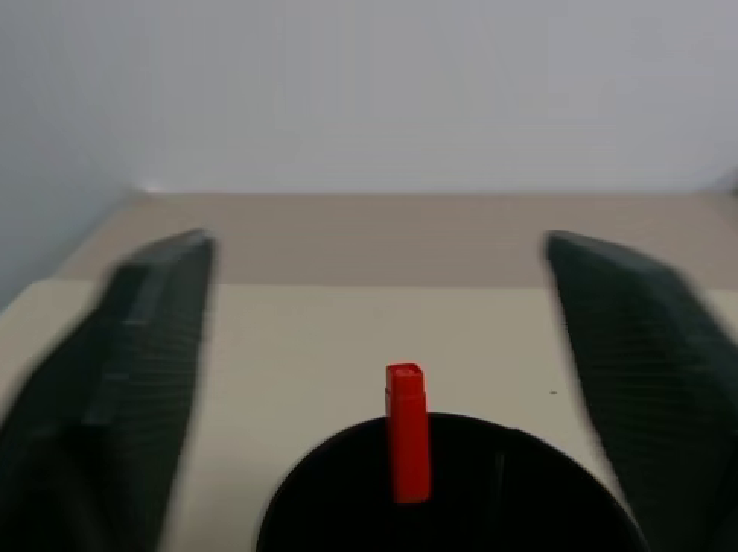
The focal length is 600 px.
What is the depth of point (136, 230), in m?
0.563
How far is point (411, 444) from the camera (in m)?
0.149
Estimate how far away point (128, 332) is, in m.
0.066
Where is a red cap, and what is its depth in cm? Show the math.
Pixel: (405, 428)
Endpoints: (404, 363), (413, 503)
Size in pixels = √((413 - 404)² + (503 - 363)²) = 140 px
Real size ≈ 3.7 cm
Depth = focal length · real size / size in pixels = 600 · 3.7 / 140 = 15.9 cm
